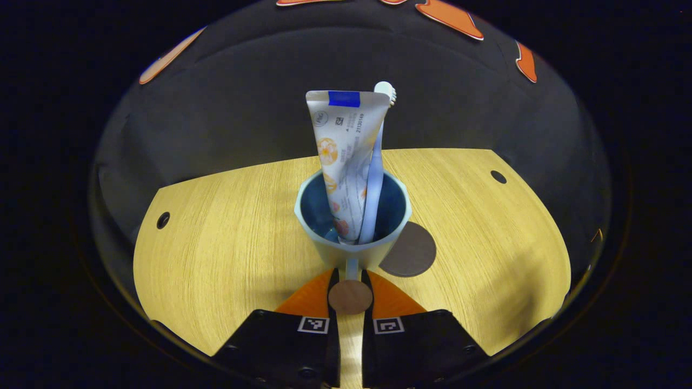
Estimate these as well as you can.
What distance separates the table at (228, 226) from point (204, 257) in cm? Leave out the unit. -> 7.2
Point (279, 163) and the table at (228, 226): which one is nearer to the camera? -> table at (228, 226)
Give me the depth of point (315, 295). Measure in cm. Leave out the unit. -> 8.8
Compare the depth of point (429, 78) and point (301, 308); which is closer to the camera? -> point (301, 308)
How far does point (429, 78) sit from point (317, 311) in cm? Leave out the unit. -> 37.0
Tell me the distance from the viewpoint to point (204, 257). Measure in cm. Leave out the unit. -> 17.7
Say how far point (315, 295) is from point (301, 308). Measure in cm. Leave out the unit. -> 1.7
